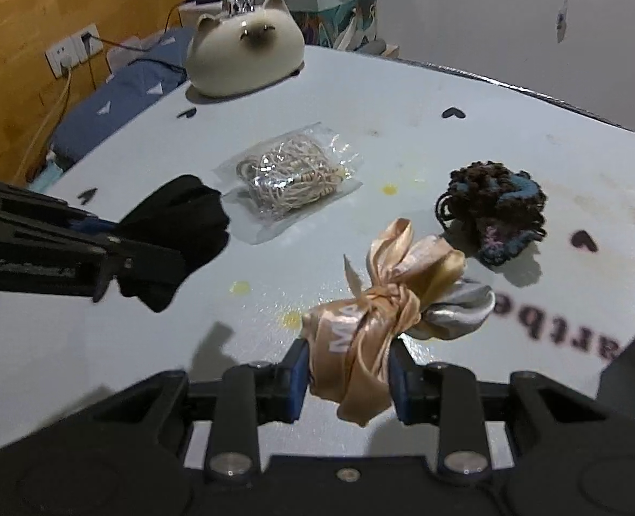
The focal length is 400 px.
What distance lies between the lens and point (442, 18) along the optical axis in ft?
3.240

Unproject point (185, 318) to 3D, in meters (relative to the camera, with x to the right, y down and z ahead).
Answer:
(-0.108, 0.049, 0.311)

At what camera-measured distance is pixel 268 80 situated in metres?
0.532

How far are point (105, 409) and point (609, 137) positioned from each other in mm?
559

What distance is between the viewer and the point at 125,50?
965 millimetres

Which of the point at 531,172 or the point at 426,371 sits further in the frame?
the point at 531,172

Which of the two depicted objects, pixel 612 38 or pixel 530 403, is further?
pixel 612 38

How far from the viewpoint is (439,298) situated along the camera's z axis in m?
0.144

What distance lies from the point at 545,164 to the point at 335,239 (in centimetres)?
24.8

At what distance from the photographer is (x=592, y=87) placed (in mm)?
847

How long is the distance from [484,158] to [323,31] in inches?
28.79

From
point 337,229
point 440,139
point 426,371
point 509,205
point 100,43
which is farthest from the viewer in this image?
point 100,43

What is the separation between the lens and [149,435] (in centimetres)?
6.2

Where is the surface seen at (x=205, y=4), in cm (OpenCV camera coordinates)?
(-36.7, -78.2, 103.2)

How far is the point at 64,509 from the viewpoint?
40mm

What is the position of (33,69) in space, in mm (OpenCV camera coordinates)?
(-770, -488, 779)

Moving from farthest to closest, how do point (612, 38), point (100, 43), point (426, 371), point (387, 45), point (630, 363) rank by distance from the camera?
point (387, 45), point (100, 43), point (612, 38), point (630, 363), point (426, 371)

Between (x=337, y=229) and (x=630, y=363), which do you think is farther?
(x=337, y=229)

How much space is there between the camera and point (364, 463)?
0.057m

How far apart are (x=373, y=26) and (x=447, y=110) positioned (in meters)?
0.854

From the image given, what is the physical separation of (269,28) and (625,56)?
928 millimetres

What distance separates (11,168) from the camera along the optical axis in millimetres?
832
